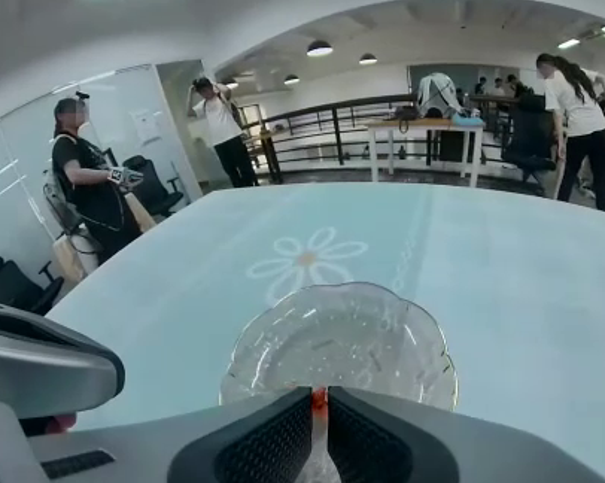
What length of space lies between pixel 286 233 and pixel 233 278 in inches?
4.59

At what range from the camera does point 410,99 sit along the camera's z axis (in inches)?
93.17

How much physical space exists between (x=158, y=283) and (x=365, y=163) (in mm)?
3202

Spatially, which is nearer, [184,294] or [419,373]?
[419,373]

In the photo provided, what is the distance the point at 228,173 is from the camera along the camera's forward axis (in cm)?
289.5

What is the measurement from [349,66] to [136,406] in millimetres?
6542

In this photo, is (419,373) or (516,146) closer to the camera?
(419,373)

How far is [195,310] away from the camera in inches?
10.17

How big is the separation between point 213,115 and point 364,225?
2779 mm

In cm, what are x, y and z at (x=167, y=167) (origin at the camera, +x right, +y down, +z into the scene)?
(-192.0, -108.6, 301.0)

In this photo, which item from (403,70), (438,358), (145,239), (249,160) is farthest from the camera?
(403,70)

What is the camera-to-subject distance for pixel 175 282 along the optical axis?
1.074 ft

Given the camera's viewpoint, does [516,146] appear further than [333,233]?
Yes

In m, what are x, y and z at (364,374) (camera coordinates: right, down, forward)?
(0.044, 0.095, 0.140)

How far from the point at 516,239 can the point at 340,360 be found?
27.9cm

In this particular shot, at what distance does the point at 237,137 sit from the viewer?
8.706 feet

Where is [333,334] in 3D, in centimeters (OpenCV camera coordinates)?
(2.4, 7.6, 17.3)

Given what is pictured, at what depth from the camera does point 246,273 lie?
0.981ft

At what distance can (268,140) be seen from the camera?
301.3 centimetres

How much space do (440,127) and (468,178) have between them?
108.7 cm

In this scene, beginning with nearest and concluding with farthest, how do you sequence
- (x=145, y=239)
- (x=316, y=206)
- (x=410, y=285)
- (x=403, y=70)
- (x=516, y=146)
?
(x=410, y=285)
(x=316, y=206)
(x=145, y=239)
(x=516, y=146)
(x=403, y=70)

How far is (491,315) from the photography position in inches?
6.03

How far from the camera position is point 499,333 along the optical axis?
137 mm
